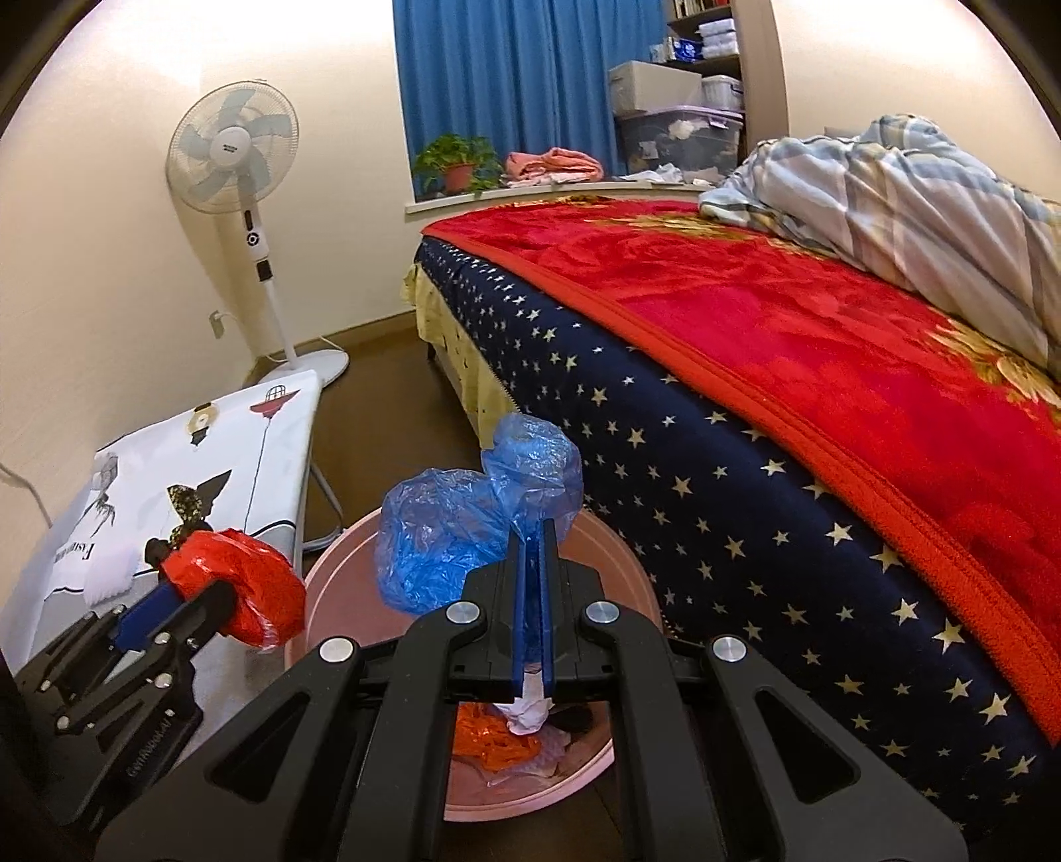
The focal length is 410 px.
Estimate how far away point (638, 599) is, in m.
0.243
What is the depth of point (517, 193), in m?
1.445
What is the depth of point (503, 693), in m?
0.064
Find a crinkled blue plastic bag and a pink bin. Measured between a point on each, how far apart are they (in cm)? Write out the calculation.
Crinkled blue plastic bag: pixel (532, 465), depth ≈ 12.9 cm
Pink bin: pixel (344, 603), depth ≈ 27.7 cm
Gap in the image plane ≈ 19.0 cm
Depth gap = 27.7 − 12.9 = 14.8 cm
Total distance = √(gap in the image plane² + depth gap²) = √(19.0² + 14.8²) = 24.1 cm
